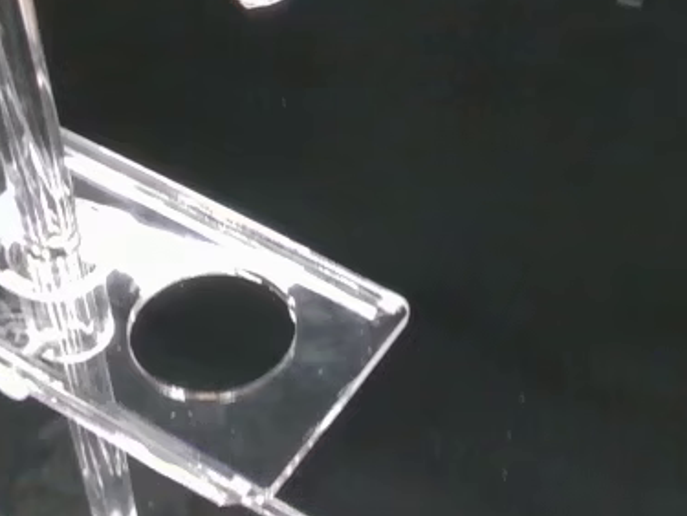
Who's closer to the camera, the surface at column 294, row 430 or the rack at column 255, row 333? surface at column 294, row 430
the depth at the surface at column 442, row 83 in mm? Leave out the unit. 678
Calculate the distance from the surface at column 10, row 15 to the rack at column 255, row 333. Report lengths in mm. Leave out the unit. 292
Find the distance between the surface at column 623, row 337 and the camera. Report lengths in mm. Leave out the unit. 552
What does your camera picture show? It shows a clear plastic piece with a round hole in it and a clear tube passing through it, against a dark background.
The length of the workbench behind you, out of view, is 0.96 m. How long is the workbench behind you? The workbench is 0.96 m long.
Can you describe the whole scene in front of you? A clear, shiny plate with raised edges and a round hole extends from the left side of the view, with a transparent tube passing through it. Bright glare reflects off the plate and its edges. The rest of the scene is mostly a plain, very dark surface, with small bright bits at the top edge.
